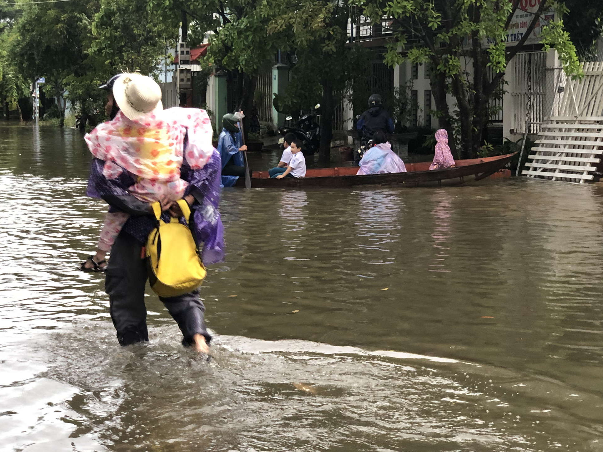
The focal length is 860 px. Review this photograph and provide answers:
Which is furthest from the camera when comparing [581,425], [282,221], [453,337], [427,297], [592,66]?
[592,66]

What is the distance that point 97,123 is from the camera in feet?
142

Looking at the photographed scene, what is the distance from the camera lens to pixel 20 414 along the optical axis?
449 centimetres

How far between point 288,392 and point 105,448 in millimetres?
1108

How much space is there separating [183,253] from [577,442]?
87.0 inches

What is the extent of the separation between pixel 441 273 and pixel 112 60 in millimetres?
27971

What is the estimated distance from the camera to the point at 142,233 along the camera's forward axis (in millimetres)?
4724

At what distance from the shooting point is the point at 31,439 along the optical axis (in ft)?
13.7

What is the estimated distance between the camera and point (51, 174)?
61.9ft

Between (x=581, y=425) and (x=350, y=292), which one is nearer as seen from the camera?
(x=581, y=425)

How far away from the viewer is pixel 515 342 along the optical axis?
5.65 metres

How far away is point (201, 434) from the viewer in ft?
13.7

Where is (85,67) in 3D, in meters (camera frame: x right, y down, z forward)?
(-10.67, -7.84, 42.66)

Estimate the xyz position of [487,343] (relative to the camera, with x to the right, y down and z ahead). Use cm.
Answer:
(121, 77, 563)

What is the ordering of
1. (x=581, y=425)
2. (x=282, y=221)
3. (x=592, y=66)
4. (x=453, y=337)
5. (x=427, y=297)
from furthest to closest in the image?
1. (x=592, y=66)
2. (x=282, y=221)
3. (x=427, y=297)
4. (x=453, y=337)
5. (x=581, y=425)

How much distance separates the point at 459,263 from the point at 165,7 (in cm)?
1568

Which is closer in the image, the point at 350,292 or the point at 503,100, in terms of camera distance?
the point at 350,292

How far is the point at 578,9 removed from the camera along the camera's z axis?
61.2 feet

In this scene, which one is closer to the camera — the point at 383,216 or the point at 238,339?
the point at 238,339

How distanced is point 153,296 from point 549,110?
43.2 ft

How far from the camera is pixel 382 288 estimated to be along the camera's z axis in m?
7.32

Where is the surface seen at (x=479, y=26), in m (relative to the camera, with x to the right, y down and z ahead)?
(3.35, -3.75, 16.19)

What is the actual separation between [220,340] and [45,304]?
5.97 feet
